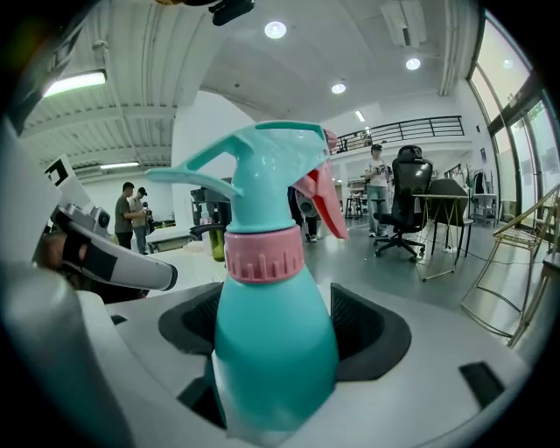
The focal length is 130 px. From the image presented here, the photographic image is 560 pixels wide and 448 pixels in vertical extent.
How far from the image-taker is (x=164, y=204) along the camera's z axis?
136.18 inches

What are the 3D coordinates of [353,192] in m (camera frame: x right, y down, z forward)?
(2.998, -1.210, 5.022)

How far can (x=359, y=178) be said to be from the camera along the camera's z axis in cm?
496.3

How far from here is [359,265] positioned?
114.2 cm

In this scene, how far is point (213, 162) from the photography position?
2.274 metres

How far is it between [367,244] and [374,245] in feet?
0.360

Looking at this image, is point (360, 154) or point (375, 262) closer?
point (375, 262)

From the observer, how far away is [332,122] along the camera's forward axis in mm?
5305

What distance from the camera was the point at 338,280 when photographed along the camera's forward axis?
0.971 metres

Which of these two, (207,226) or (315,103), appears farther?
(315,103)

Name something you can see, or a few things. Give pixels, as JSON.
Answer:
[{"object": "spray bottle", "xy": [273, 337]}]

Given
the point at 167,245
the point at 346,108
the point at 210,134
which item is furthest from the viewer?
the point at 346,108

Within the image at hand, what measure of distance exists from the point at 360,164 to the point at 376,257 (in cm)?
490.5

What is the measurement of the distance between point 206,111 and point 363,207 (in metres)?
5.580

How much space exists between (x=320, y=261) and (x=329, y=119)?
692.2 centimetres

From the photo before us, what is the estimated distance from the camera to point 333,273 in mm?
1093

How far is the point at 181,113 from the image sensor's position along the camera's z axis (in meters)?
1.380

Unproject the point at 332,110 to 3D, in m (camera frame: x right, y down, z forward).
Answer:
(2.362, -5.013, 4.724)
